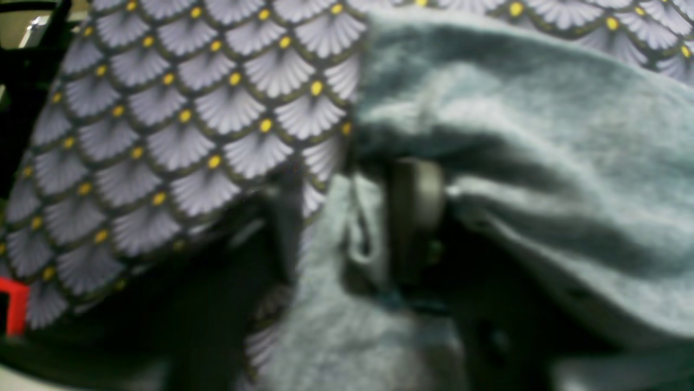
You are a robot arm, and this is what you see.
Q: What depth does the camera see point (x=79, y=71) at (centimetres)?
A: Roughly 11.2 centimetres from the viewpoint.
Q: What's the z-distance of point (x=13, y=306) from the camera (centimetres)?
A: About 10.0 centimetres.
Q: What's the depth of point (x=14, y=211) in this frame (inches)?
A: 4.2 inches, roughly.
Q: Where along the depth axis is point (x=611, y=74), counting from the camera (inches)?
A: Somewhere near 3.8 inches.
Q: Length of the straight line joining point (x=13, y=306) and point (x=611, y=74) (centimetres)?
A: Close to 21.8 centimetres.
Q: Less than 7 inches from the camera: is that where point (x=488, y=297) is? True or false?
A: true
